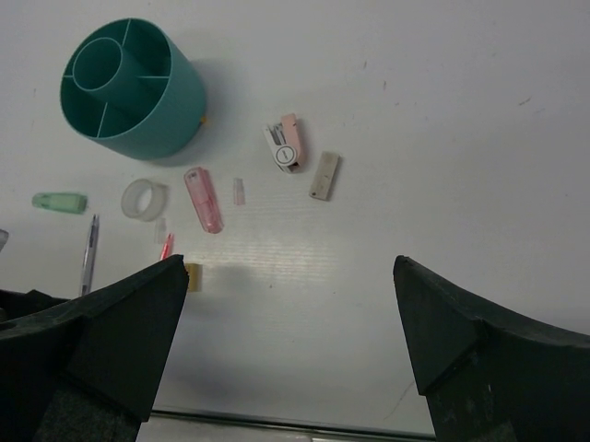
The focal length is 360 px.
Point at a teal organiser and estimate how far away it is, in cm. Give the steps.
Location: (132, 96)
Opposite edges: (88, 138), (178, 48)
Size in pixels = √((178 − 88)² + (138 − 48)²) = 127 px
Physical size ≈ 15.0 cm
Distance = focal length × physical size ÷ size in pixels = 360 × 15.0 ÷ 127 = 42.5 cm
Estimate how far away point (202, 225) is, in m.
0.440
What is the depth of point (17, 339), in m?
0.064
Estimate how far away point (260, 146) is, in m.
0.442
